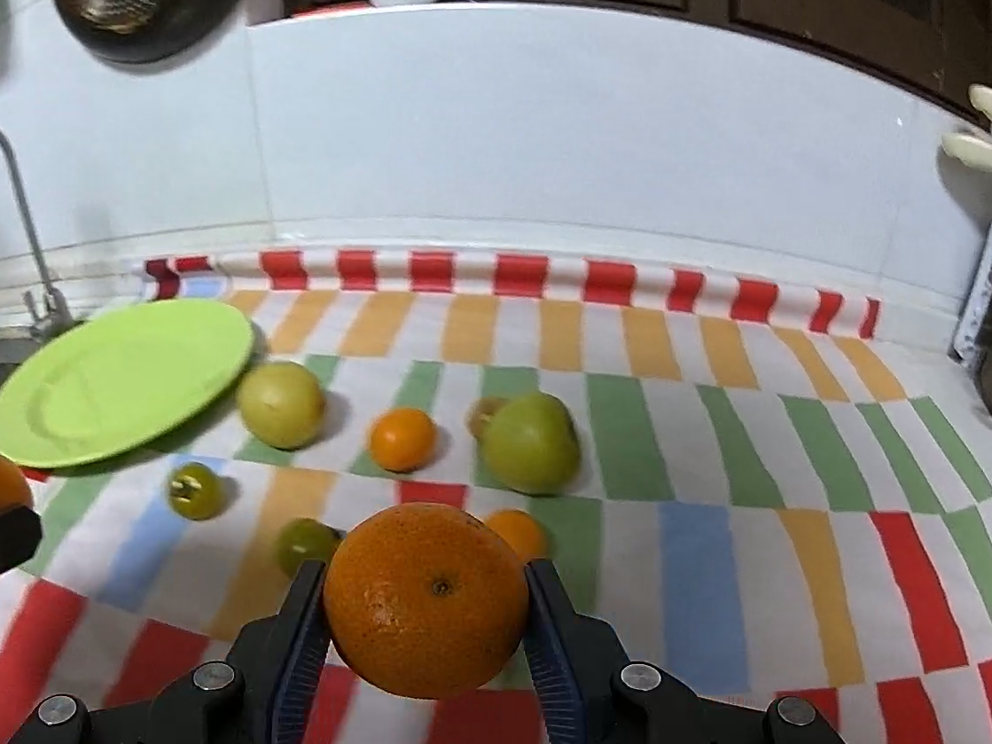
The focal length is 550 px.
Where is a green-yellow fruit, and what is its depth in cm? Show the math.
Pixel: (528, 442)
Opposite edges: (501, 408), (567, 483)
Size in pixels = √((567 − 501)² + (483 − 408)²) = 100 px
Actual size ≈ 4.8 cm
Depth = focal length × actual size / size in pixels = 550 × 4.8 / 100 = 26.4 cm
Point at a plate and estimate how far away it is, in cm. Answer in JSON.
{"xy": [134, 373], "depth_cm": 37.5}
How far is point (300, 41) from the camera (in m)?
0.355
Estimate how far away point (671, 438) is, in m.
0.303
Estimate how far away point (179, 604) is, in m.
0.226
